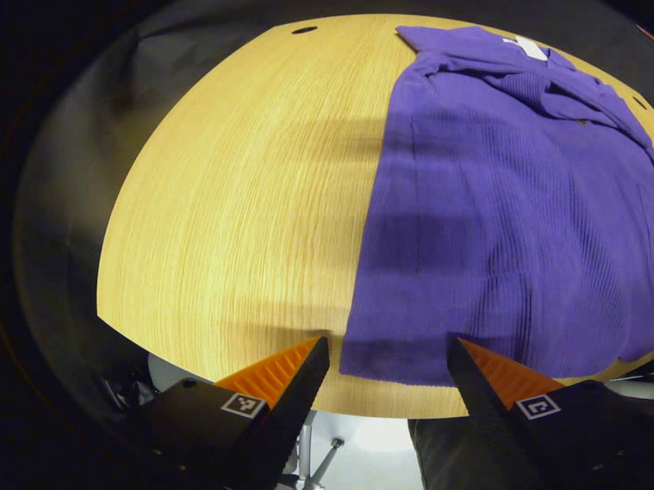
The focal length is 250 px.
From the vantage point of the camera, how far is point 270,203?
189mm

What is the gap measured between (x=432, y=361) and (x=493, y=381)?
0.06m

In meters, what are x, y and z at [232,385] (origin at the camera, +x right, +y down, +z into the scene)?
(-0.047, 0.069, 0.088)

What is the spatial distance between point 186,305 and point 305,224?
13.4 centimetres

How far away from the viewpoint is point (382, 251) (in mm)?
155

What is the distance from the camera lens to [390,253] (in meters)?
0.15

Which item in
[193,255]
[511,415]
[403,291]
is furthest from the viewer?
[193,255]

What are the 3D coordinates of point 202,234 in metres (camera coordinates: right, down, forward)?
(-0.111, -0.010, 0.200)

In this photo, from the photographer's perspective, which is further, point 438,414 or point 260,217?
point 260,217

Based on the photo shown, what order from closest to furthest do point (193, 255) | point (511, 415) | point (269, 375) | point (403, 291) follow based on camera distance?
1. point (511, 415)
2. point (269, 375)
3. point (403, 291)
4. point (193, 255)

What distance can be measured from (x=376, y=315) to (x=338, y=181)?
0.363 ft

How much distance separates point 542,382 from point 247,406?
0.391ft

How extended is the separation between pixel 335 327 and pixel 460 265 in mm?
91

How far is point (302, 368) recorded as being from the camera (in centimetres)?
10.9

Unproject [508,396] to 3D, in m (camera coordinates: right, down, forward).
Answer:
(0.064, 0.069, 0.059)

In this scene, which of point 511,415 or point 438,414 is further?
point 438,414

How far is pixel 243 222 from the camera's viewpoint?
19.1 cm

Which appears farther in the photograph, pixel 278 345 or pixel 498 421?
pixel 278 345

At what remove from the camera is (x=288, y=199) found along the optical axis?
185 millimetres

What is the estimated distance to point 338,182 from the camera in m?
0.18

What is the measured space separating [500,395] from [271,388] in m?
0.09

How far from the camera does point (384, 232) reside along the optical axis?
0.16 metres

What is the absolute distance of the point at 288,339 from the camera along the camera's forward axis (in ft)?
0.52
